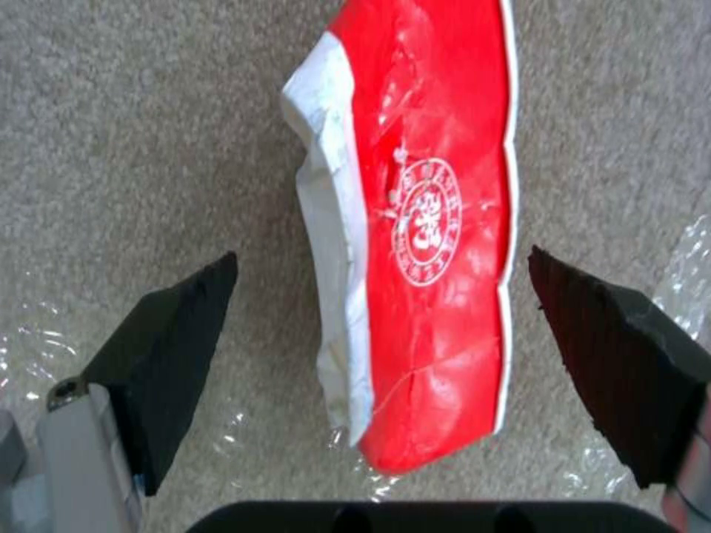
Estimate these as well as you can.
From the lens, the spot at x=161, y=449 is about 81 mm away.
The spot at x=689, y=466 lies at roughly 71 mm from the camera.
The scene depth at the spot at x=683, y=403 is 70 mm.
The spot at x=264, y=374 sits 177 mm from the camera.
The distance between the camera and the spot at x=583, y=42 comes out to 175 mm.
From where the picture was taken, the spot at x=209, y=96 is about 151 mm away.
